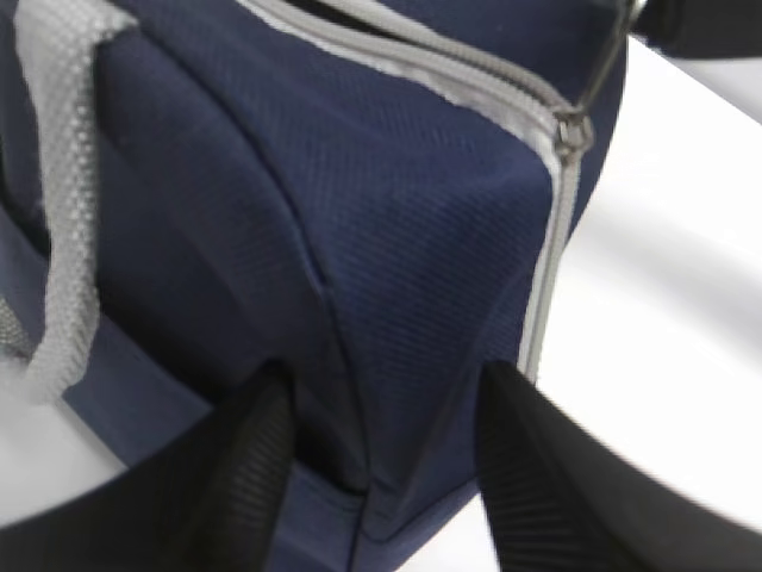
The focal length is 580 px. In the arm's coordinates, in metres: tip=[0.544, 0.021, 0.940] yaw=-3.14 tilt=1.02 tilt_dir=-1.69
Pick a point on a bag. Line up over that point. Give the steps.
Bag: at (358, 238)
Where the gripper would land: (394, 439)
Error right in the image ≈ -0.015 m
Error up in the image ≈ 0.014 m
Image right, in the arm's axes = (cos(yaw), sin(yaw)) = (cos(-3.14), sin(-3.14)) = (-1.000, -0.002)
Image up, in the arm's axes = (-sin(yaw), cos(yaw)) = (0.002, -1.000)
Move = error right * image right + error up * image up = -0.015 * (-1.000, -0.002) + 0.014 * (0.002, -1.000) = (0.015, -0.014) m
New position = tip + move = (0.544, 0.021) + (0.015, -0.014) = (0.559, 0.007) m
Length of the move = sqrt(0.015^2 + (-0.014)^2) = 0.021 m
Lined up before moving (within 0.02 m)? 0.021 >= 0.02, so no
